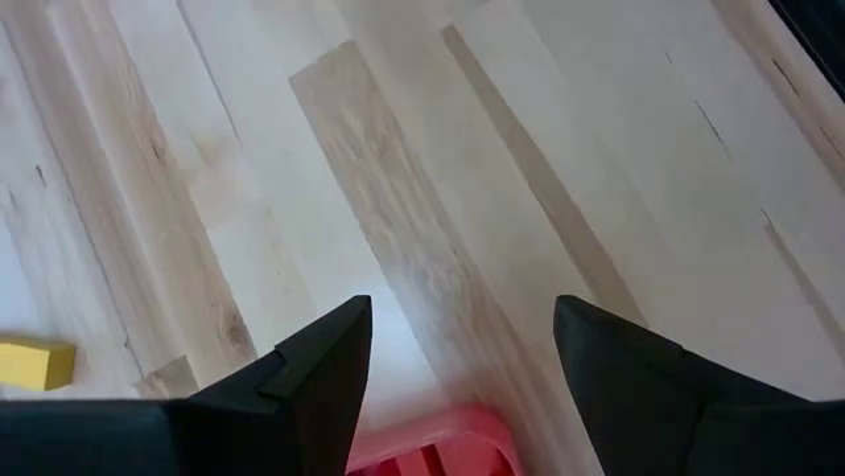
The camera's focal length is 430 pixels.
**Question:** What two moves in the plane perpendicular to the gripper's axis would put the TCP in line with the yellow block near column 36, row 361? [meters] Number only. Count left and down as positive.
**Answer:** (0.244, 0.099)

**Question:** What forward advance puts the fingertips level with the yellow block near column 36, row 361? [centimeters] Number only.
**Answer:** 11.7

